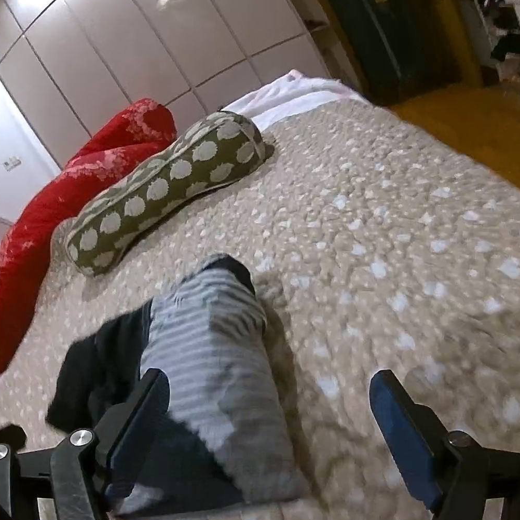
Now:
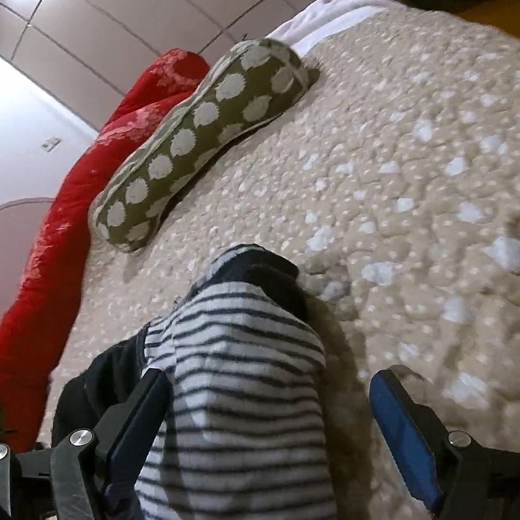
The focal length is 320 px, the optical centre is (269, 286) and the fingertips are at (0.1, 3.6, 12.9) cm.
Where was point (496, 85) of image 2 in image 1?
[394, 174]
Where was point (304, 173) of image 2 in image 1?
[255, 225]
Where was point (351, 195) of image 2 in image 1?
[287, 240]
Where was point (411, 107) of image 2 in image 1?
[335, 186]
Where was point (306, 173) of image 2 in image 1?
[257, 225]
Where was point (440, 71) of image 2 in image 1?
[361, 162]
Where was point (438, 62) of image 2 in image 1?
[361, 155]
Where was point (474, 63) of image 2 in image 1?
[384, 157]
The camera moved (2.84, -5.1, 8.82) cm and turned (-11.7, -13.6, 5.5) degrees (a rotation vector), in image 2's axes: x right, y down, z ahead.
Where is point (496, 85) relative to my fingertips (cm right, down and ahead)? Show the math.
Same point in image 1: (394, 174)
Lens distortion: too large to triangulate
Estimated depth ≈ 12.9 cm
Right of the camera ≈ 14.0 cm
Down from the camera ≈ -12.4 cm
From the fingertips = (right, down, depth) - fingertips = (14.0, -12.4, 12.9) - (0.1, 3.6, 12.9) = (13.9, -16.0, 0.0) cm
Between the fingers? no
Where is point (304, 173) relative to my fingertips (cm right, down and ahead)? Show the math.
Same point in image 1: (255, 225)
Lens distortion: too large to triangulate
Estimated depth ≈ 24.0 cm
Right of the camera ≈ 2.8 cm
Down from the camera ≈ -8.9 cm
From the fingertips = (right, down, depth) - fingertips = (2.8, -8.9, 24.0) - (0.1, 3.6, 12.9) = (2.7, -12.5, 11.1) cm
Between the fingers? no
